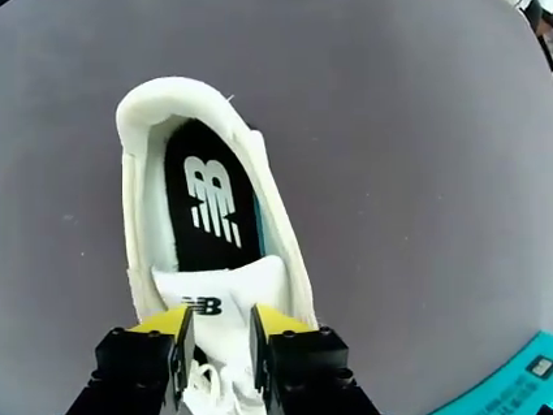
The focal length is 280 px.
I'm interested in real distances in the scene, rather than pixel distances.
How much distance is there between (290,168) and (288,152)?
13 millimetres

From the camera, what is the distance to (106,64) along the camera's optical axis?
0.636 ft

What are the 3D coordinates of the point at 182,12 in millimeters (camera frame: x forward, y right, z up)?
(206, -81, 190)

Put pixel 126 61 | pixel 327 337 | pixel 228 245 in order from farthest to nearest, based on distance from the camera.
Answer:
1. pixel 126 61
2. pixel 228 245
3. pixel 327 337

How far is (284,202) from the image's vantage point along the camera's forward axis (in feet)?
0.704

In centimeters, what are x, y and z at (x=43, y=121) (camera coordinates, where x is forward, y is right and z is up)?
(18.2, -21.7, 8.3)

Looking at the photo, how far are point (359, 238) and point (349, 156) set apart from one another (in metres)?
0.068

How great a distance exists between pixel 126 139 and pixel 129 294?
14.4 centimetres

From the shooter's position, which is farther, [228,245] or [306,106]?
[306,106]

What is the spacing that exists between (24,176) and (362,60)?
1.140 ft

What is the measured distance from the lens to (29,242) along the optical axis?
178mm

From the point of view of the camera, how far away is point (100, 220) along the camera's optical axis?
0.192 m

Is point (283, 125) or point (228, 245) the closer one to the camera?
point (228, 245)

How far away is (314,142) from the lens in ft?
0.722

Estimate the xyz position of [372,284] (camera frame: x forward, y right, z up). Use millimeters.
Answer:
(225, 86, -66)

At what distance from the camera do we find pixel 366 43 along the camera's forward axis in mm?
233

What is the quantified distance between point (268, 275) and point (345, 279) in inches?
4.93

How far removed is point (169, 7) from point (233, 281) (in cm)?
26.0

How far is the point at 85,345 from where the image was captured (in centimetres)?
18.5

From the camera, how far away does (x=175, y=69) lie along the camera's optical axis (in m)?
0.204

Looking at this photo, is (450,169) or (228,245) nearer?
(228,245)

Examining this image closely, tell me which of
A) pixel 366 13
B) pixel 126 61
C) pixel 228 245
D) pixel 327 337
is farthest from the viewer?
pixel 366 13

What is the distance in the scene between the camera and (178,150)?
16.0 cm
